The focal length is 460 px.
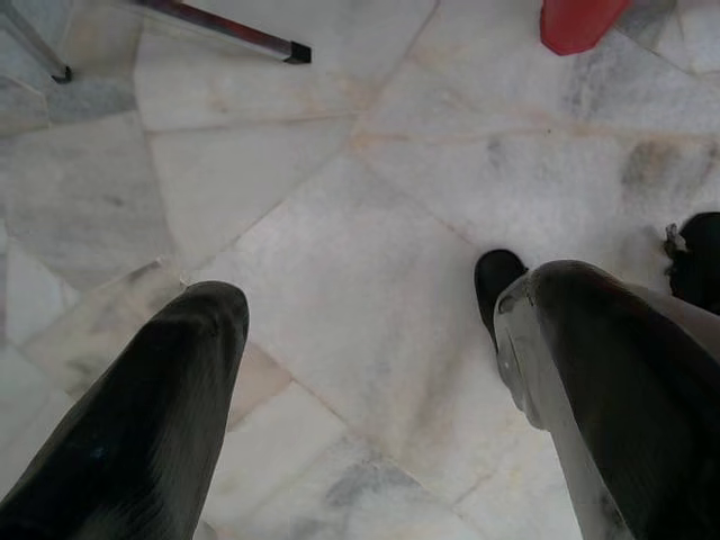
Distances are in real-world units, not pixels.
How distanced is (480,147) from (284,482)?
572mm

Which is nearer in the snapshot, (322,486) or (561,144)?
(561,144)

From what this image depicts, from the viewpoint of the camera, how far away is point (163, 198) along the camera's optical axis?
70.6 cm

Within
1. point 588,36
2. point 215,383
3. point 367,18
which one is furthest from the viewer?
point 367,18

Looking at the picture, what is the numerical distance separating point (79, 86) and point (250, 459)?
64.6 cm

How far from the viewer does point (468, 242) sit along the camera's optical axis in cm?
62.8

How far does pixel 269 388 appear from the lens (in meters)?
0.70

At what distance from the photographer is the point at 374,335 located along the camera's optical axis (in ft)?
2.16

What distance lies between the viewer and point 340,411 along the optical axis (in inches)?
26.61

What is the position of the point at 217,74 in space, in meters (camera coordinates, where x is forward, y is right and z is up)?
(0.673, -0.216, 0.287)

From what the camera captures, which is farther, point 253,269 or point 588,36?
point 253,269

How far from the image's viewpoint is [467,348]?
0.63m

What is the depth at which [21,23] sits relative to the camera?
0.56 meters

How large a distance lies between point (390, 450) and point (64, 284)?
1.950ft

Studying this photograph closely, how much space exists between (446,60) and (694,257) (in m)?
0.40

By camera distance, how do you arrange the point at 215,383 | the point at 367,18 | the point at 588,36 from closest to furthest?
the point at 215,383, the point at 588,36, the point at 367,18

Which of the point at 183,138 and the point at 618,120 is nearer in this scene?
the point at 618,120

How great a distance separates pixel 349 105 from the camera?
643mm

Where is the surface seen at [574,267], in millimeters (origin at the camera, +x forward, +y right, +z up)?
(94, 43, 1)

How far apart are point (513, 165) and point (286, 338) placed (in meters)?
0.40

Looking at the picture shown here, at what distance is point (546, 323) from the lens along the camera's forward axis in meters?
0.10

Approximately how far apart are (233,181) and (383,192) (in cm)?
22.5

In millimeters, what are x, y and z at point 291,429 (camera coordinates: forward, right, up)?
(694, -109, -241)
